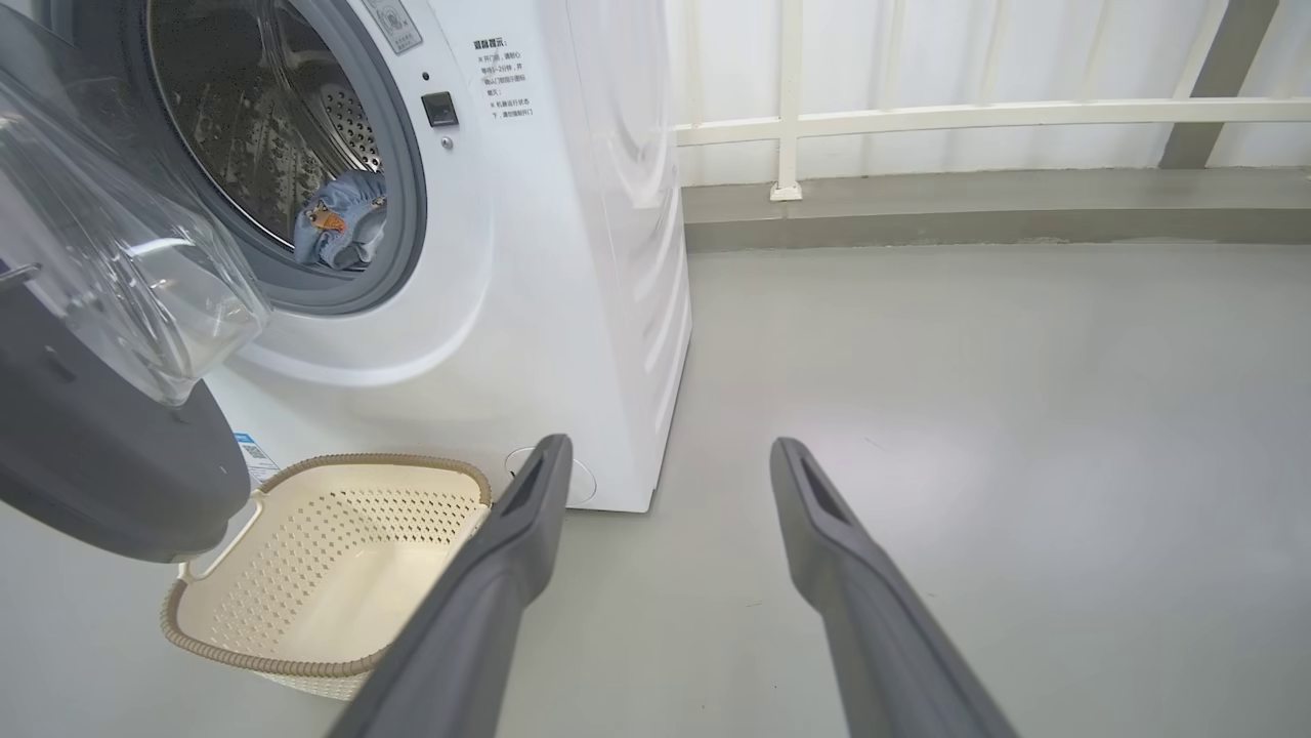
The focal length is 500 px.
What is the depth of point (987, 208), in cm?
98.0
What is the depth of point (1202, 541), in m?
0.461
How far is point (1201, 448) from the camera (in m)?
0.546
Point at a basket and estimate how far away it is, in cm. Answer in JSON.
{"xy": [293, 613], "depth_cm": 53.7}
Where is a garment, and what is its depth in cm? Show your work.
Pixel: (343, 213)
Edge pixels: (339, 176), (339, 269)
Apparent size = 269 - 176 = 93 px
Actual size: about 9.4 cm
Depth = focal length * actual size / apparent size = 500 * 9.4 / 93 = 50.5 cm
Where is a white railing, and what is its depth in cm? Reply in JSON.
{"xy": [1181, 109], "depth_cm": 91.4}
